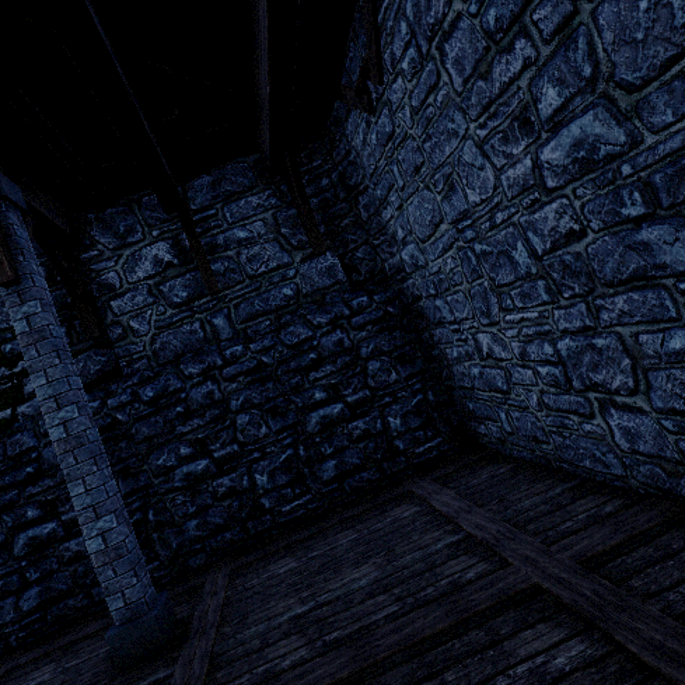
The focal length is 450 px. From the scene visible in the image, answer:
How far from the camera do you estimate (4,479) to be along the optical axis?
6.28 m

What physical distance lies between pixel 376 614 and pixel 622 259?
3329 millimetres

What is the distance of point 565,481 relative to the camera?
16.2 ft

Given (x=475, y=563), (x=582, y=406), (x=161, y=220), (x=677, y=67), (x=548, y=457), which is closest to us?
(x=677, y=67)

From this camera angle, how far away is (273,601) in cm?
463

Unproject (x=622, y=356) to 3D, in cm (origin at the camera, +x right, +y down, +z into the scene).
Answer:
(218, 10, 373)

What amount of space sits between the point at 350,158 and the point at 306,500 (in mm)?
5549

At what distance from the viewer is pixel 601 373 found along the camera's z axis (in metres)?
4.03

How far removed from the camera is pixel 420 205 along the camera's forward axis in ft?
19.3

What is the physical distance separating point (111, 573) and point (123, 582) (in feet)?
0.51

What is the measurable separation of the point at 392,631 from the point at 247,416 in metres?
3.99

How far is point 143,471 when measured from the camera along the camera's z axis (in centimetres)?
652

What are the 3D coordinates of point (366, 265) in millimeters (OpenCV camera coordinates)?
(383, -1349, 7820)

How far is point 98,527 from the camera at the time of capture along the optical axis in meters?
4.49

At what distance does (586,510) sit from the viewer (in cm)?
421

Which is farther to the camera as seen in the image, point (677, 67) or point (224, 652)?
point (224, 652)

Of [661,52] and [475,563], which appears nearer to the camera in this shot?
[661,52]

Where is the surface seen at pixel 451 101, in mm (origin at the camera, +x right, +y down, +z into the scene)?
(1046, -2357, 4442)

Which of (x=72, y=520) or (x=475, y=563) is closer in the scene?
(x=475, y=563)

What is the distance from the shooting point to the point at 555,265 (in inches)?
158

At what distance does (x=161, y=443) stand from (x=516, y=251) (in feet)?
17.9

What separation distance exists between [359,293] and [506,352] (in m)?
2.99

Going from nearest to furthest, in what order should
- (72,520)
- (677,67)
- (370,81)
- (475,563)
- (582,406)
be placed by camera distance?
(677,67), (475,563), (582,406), (370,81), (72,520)
